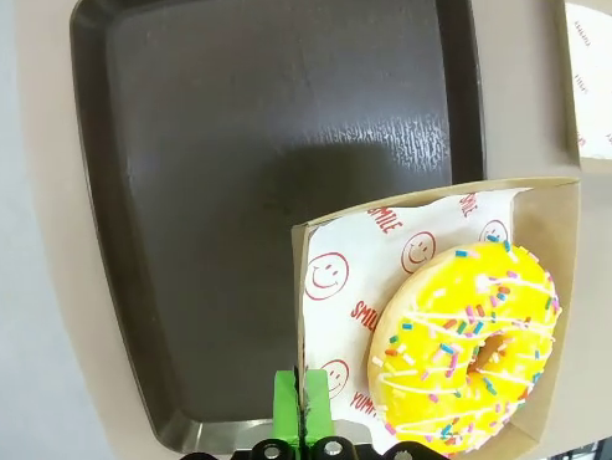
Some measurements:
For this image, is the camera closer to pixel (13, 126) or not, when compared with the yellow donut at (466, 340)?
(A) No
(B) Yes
(A)
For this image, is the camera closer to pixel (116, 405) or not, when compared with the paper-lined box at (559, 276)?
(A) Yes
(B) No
(B)
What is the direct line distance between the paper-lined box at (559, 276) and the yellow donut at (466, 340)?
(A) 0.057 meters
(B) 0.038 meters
(A)
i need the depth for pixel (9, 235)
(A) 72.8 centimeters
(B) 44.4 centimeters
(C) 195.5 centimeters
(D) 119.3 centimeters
(D)
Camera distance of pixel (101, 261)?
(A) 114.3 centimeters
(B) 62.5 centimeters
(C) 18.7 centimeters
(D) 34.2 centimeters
(D)
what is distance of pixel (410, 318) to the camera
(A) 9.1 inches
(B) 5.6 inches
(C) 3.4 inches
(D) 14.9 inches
(B)
